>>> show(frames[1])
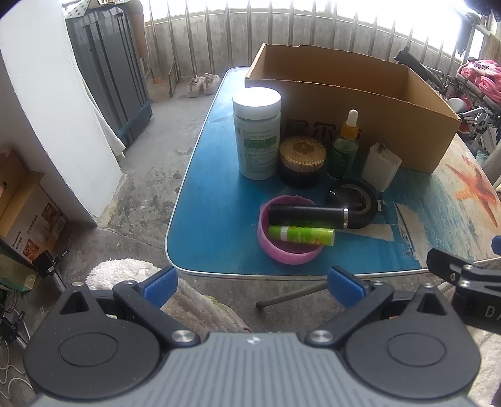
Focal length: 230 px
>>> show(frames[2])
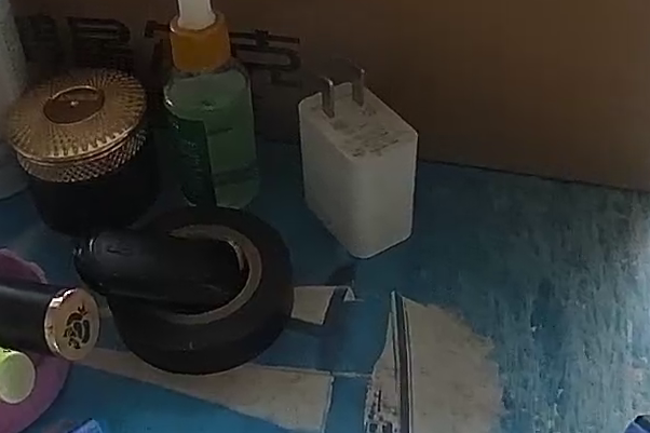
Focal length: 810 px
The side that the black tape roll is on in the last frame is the left.
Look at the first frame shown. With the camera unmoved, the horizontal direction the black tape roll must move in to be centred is left.
